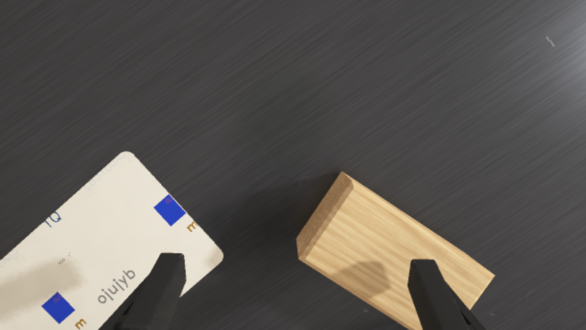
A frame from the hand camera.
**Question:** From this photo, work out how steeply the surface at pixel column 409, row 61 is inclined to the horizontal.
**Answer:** around 0 deg

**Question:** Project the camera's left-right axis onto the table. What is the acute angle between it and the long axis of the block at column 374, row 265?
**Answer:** around 34 deg

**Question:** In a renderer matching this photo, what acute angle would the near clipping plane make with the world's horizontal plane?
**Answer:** around 6 deg

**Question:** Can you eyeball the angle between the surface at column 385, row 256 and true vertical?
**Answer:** around 90 deg

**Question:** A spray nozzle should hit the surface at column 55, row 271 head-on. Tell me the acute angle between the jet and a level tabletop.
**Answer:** around 90 deg

